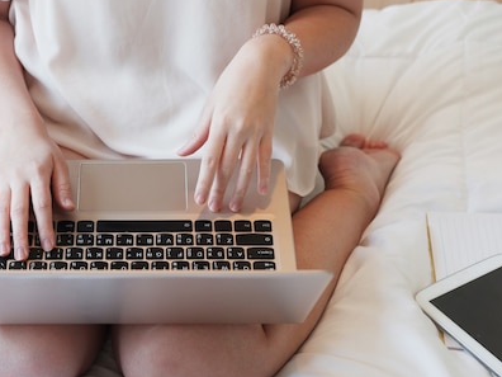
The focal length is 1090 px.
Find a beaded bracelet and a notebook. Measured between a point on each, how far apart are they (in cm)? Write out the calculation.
Beaded bracelet: at (294, 47), depth ≈ 111.1 cm
Notebook: at (142, 258), depth ≈ 102.3 cm
Offset in the image plane ≈ 26.4 cm
Depth offset = 111.1 - 102.3 = 8.8 cm
Straight-line distance = √(offset in the image plane² + depth offset²) = √(26.4² + 8.8²) = 27.8 cm
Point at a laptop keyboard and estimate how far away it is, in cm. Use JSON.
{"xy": [148, 245], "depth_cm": 103.0}
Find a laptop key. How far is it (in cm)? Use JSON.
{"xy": [145, 226], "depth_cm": 104.1}
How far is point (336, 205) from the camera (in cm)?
122.4
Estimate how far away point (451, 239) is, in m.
1.160
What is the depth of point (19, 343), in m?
1.071
